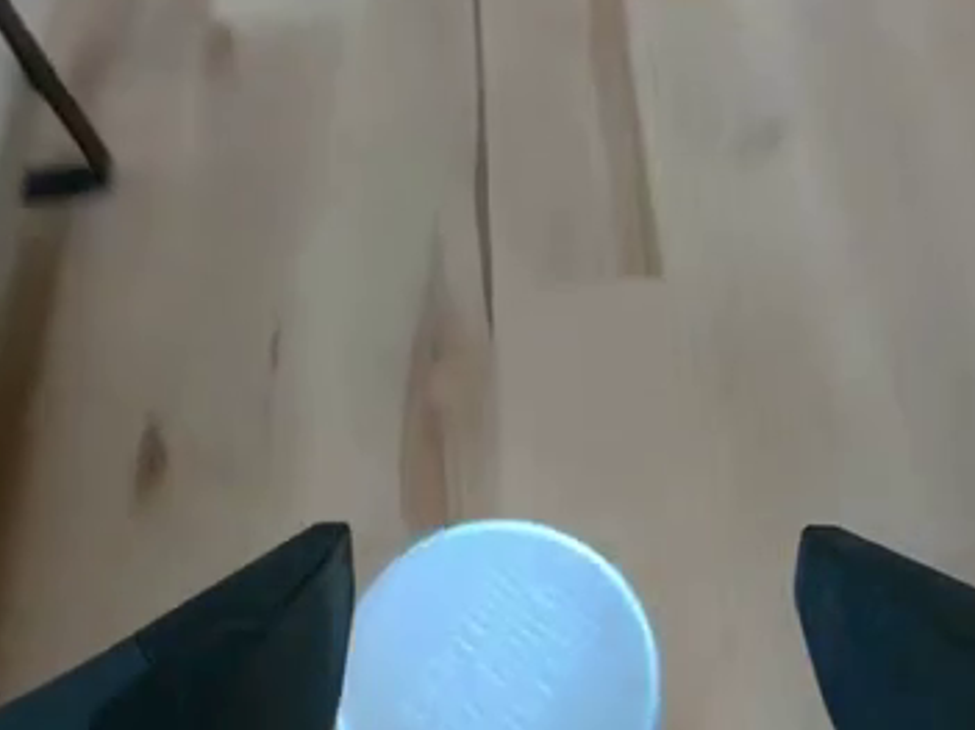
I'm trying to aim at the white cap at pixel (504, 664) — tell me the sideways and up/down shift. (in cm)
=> Left 0.9 centimetres, down 2.8 centimetres
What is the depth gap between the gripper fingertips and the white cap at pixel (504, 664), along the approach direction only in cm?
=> ~1.8 centimetres
